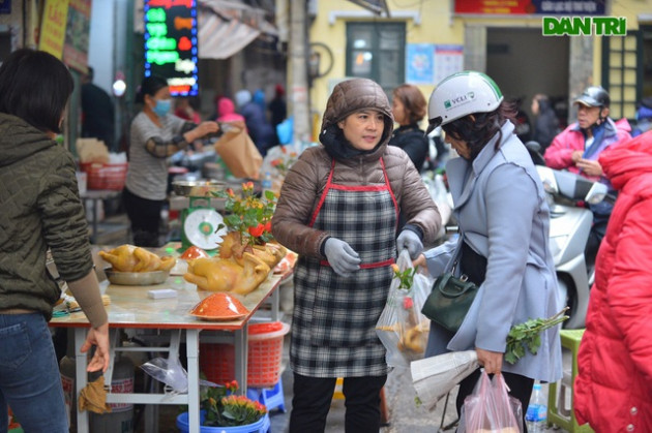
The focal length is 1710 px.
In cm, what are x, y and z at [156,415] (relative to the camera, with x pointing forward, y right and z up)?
(955, -95, -112)

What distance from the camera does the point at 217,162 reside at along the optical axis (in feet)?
81.2

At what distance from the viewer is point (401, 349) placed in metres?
7.38

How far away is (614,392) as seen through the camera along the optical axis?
587 cm

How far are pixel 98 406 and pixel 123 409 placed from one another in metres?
0.70

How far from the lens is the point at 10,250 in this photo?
226 inches

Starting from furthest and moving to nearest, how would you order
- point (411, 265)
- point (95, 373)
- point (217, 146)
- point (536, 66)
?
point (536, 66) > point (217, 146) > point (95, 373) > point (411, 265)

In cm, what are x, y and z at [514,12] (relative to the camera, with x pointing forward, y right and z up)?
(1802, 199, 215)

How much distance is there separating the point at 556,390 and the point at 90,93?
15.4 metres

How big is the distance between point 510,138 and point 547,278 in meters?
0.57

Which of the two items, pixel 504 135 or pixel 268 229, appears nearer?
pixel 504 135

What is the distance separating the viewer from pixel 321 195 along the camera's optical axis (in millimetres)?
7806

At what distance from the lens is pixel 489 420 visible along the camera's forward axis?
20.9 ft

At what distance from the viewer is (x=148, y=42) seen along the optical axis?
18.5m

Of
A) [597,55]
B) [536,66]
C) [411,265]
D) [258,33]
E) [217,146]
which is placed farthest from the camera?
[536,66]

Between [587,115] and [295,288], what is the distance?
6577mm

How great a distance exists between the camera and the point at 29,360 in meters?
5.82

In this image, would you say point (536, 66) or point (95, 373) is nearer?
point (95, 373)

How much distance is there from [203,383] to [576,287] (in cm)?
512

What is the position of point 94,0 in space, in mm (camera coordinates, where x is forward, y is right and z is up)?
(26984, -3656, 3419)

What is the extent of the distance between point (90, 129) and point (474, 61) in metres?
7.22

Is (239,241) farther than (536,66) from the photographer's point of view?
No

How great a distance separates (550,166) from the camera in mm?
14783
